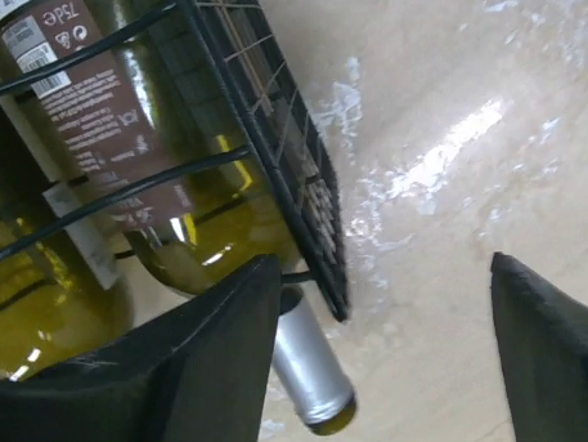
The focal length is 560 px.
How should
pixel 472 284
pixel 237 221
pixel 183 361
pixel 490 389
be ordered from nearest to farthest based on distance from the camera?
pixel 183 361, pixel 237 221, pixel 472 284, pixel 490 389

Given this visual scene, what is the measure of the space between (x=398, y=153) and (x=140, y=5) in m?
0.144

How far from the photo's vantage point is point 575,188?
11.34 inches

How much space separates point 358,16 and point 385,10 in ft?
0.043

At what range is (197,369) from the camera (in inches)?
3.67

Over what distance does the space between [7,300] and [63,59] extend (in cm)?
9.4

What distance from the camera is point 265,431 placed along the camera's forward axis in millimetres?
341

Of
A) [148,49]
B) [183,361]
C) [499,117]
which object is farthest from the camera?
[499,117]

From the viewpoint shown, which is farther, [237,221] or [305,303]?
[305,303]

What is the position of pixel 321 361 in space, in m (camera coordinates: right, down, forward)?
(0.013, 0.064, 0.260)

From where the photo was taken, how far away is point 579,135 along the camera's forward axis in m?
0.278

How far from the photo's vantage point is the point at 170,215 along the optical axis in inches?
8.31

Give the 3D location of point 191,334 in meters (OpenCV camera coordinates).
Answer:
(-0.016, 0.018, 0.095)

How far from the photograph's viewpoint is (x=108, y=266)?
0.822 ft

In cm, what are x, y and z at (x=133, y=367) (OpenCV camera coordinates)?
(-2.1, 2.0, 8.1)

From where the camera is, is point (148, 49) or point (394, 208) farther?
point (394, 208)

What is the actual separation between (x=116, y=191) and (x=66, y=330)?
0.214ft

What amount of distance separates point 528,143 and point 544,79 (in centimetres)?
3.4

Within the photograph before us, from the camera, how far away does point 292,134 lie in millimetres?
180

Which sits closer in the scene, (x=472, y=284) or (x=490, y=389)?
(x=472, y=284)

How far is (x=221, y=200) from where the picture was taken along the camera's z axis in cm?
21.4

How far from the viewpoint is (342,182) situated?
288 millimetres

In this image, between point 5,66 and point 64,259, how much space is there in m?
0.074
